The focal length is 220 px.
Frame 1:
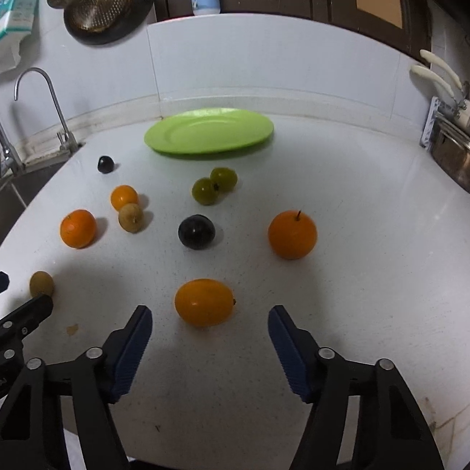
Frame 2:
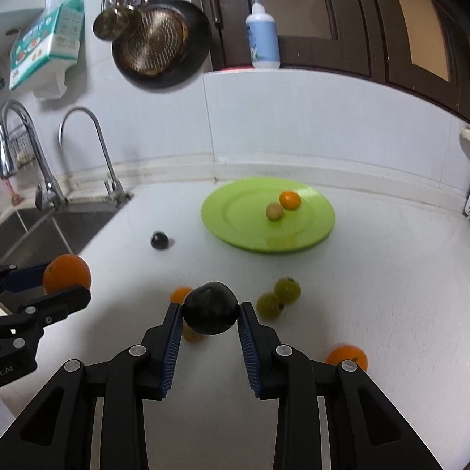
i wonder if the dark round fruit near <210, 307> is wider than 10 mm yep
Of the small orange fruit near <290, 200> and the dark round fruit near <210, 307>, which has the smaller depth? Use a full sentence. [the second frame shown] Between the small orange fruit near <290, 200> and the dark round fruit near <210, 307>, the one more in the foreground is the dark round fruit.
